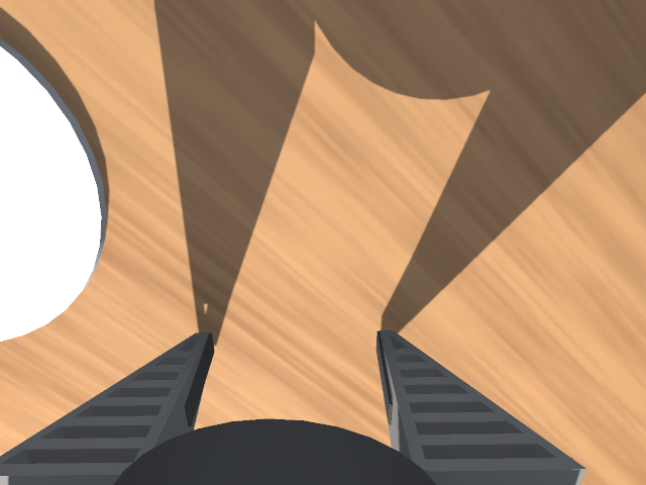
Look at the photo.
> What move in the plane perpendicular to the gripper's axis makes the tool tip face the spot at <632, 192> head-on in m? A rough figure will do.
right: 0.10 meters, up: 0.05 meters
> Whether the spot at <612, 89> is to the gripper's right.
yes
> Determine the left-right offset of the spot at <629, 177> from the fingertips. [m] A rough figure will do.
right: 0.10 meters
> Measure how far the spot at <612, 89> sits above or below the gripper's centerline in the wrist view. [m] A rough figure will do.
up: 0.08 meters
